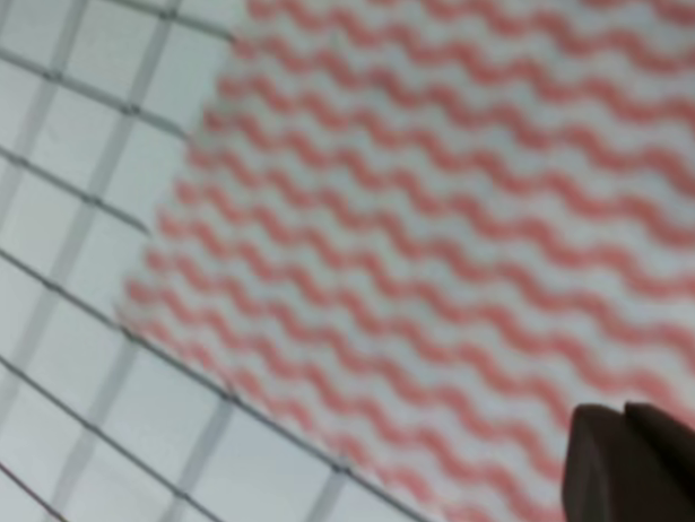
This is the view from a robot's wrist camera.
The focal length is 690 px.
[INFO] point (97,87) distance from lens (cm): 26.9
[INFO] measured depth of point (623,81) (cm): 18.3
[INFO] farther object (point (318,431) | point (43,424)): point (43,424)
